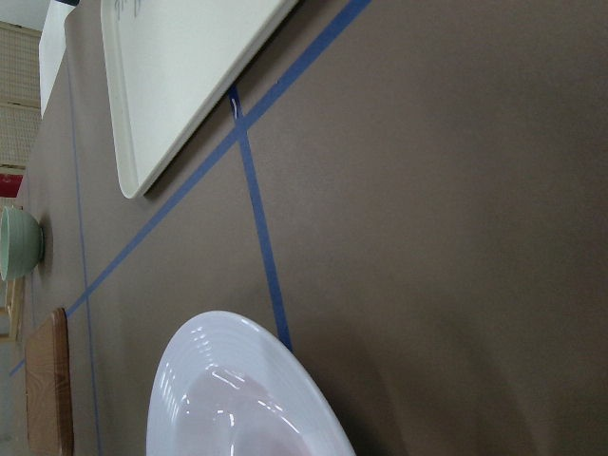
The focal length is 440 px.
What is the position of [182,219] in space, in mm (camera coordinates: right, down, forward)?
(-97, -5, 349)

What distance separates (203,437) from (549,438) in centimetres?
19.7

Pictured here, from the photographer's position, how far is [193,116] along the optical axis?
0.30 meters

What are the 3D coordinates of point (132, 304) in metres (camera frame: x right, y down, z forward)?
(-0.172, 0.078, 0.438)

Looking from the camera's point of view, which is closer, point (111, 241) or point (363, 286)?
point (363, 286)

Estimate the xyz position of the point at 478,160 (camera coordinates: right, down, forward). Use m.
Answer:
(0.063, -0.024, 0.160)

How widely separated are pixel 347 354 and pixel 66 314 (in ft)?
1.95

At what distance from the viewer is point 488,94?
0.16 m

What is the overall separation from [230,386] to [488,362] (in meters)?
0.14

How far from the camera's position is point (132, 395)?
17.13 inches

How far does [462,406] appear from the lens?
0.16 meters

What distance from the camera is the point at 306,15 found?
0.770 feet

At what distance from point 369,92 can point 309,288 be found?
0.335 feet

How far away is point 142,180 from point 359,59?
0.890 ft

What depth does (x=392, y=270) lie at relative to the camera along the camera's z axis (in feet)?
0.62

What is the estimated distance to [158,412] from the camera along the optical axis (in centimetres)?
28.6

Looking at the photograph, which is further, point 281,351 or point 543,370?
point 281,351

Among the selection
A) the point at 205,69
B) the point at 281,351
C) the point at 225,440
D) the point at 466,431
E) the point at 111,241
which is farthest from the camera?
the point at 111,241

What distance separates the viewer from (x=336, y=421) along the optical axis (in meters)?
0.17

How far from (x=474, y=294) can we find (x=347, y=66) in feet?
0.40

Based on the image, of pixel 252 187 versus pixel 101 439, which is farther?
pixel 101 439

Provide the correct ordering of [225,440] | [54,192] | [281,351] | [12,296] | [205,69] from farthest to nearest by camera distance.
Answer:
1. [12,296]
2. [54,192]
3. [205,69]
4. [225,440]
5. [281,351]

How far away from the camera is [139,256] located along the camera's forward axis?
1.389 feet
